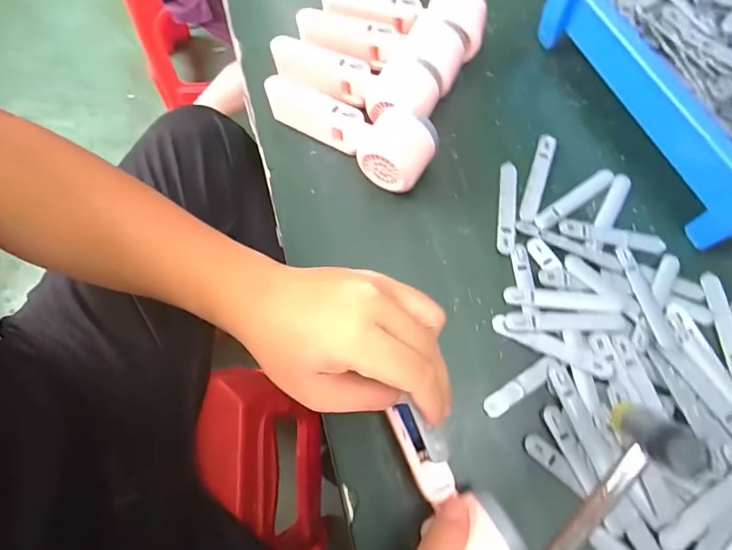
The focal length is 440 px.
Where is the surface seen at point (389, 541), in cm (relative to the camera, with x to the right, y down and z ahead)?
(1.7, 18.9, 31.0)

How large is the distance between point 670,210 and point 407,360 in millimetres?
321

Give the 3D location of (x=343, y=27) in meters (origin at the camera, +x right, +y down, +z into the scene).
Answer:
(-0.022, -0.243, 0.428)

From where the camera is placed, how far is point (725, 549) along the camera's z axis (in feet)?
0.983

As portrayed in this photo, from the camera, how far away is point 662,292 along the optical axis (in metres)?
0.374

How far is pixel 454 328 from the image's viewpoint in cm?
37.0

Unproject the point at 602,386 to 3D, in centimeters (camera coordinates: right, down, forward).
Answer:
(18.8, 8.8, 34.6)

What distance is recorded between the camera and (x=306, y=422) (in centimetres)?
88.5

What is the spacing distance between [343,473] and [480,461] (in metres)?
0.104

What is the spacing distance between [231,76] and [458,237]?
848mm

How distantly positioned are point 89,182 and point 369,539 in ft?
1.041

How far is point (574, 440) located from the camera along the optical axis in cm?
33.2

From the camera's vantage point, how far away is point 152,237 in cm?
29.1

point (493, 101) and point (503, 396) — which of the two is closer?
point (503, 396)

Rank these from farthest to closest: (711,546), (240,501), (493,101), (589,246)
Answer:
1. (240,501)
2. (493,101)
3. (589,246)
4. (711,546)

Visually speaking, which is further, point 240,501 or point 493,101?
point 240,501

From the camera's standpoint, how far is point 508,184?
41.3 centimetres

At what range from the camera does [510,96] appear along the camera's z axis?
454 mm

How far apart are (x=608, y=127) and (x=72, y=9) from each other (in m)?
1.851

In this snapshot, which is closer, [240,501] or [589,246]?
[589,246]

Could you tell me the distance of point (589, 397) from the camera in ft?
1.117

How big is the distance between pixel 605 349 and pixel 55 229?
417 mm

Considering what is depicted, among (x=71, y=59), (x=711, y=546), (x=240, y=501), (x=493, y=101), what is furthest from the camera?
(x=71, y=59)
